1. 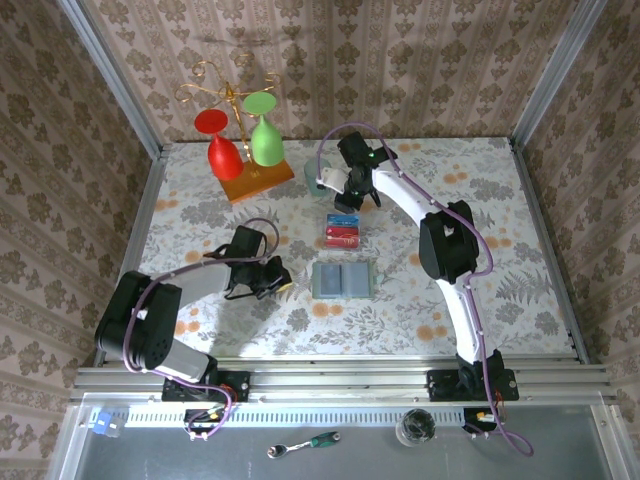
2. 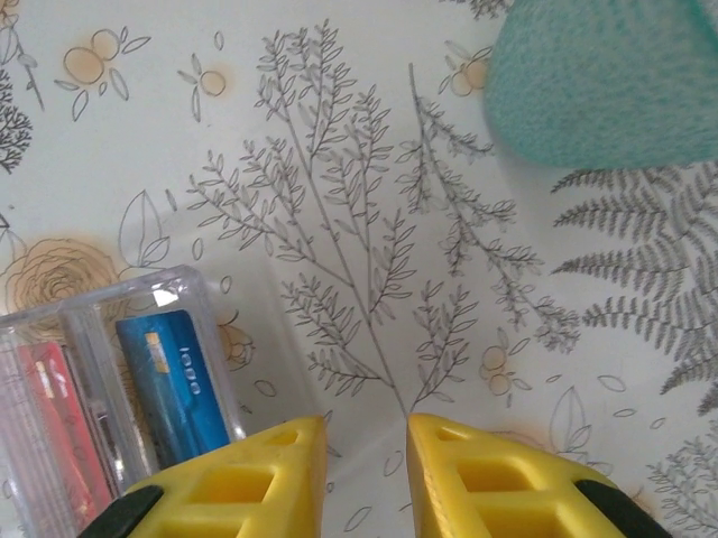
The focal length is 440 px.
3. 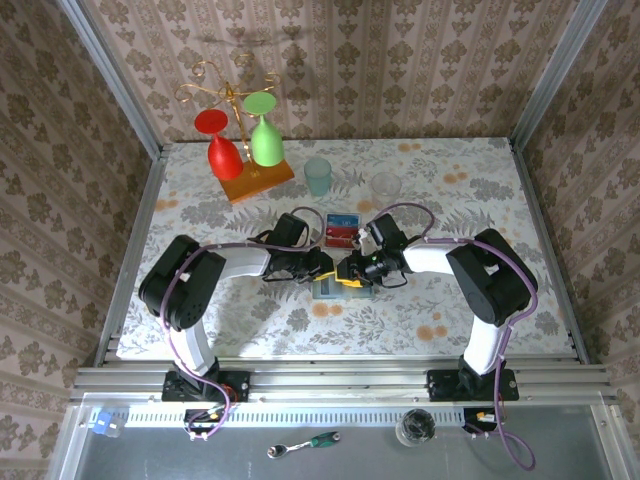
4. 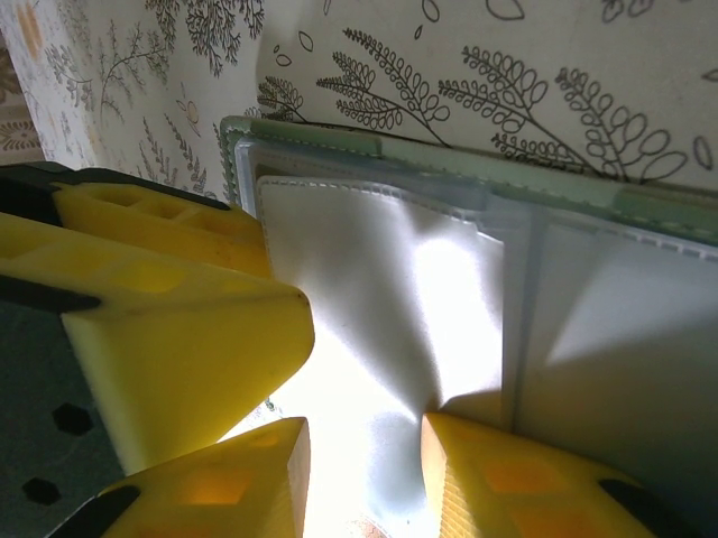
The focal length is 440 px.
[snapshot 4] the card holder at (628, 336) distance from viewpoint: 6 centimeters.
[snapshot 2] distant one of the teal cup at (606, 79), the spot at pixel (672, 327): The spot at pixel (672, 327).
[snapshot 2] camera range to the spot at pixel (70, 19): 14 centimeters.
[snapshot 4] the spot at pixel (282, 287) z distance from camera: 8 centimeters.
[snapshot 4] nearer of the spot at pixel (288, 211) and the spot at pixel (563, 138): The spot at pixel (563, 138).
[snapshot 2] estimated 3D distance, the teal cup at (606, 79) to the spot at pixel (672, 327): 13 centimeters.
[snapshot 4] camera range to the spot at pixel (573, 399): 7 centimeters.
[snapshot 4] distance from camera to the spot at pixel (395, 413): 10 centimeters.
